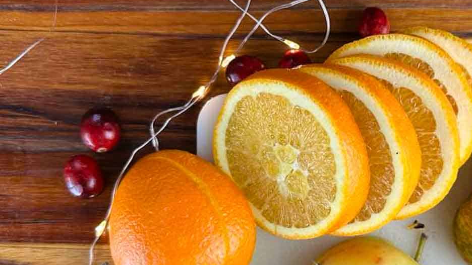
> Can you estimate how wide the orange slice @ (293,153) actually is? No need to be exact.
8 centimeters.
